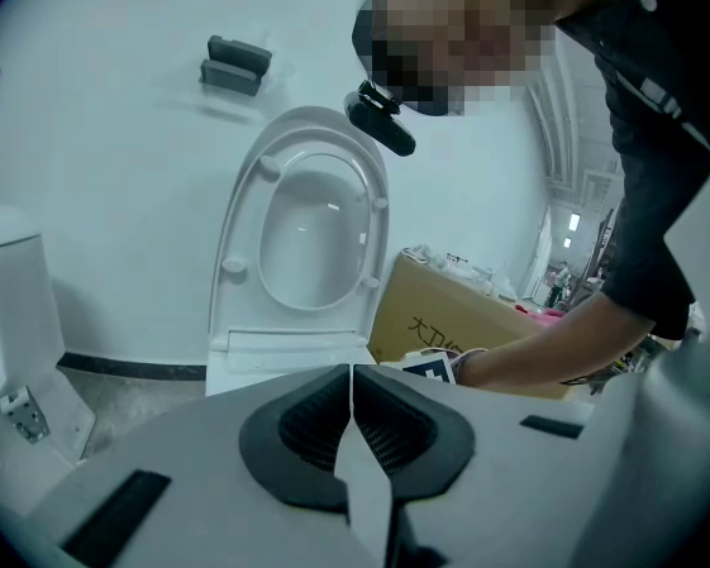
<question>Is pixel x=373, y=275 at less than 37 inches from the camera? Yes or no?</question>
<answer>Yes</answer>
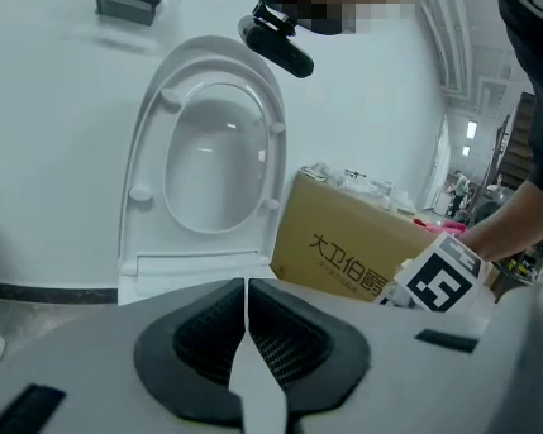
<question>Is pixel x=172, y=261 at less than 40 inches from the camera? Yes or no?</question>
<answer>Yes</answer>
